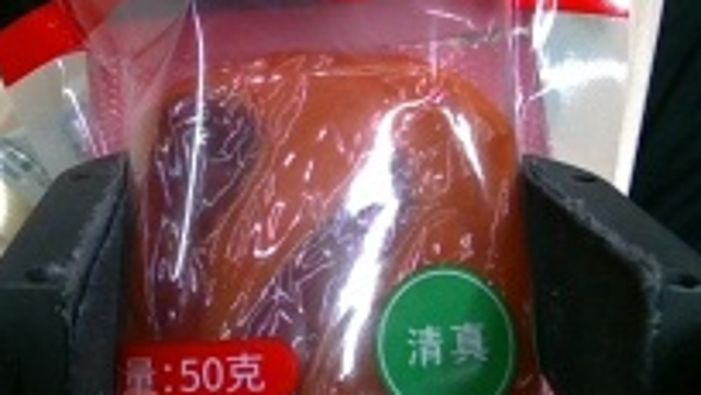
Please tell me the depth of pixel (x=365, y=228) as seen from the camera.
about 3.5 in

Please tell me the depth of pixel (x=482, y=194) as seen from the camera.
about 3.6 in

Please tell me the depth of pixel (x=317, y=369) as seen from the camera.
about 3.4 in

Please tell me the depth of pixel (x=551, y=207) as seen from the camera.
about 3.5 in

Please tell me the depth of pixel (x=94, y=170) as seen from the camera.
about 3.5 in

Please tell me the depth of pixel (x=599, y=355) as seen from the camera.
about 3.2 in

